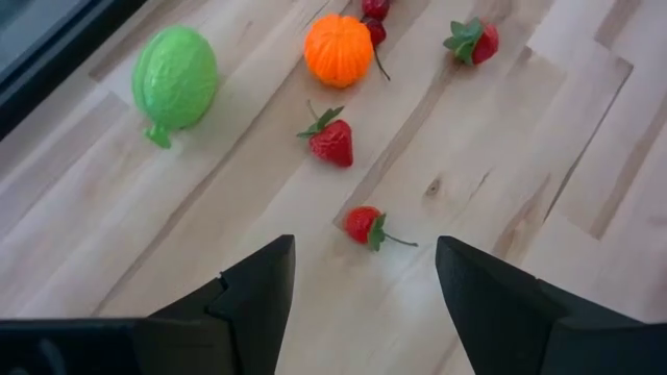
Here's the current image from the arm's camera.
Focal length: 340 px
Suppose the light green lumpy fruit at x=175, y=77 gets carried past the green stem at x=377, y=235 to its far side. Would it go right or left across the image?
right
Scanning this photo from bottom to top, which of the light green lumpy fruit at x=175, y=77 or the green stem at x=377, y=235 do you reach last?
the light green lumpy fruit
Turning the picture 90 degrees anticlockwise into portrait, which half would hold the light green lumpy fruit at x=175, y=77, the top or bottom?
bottom
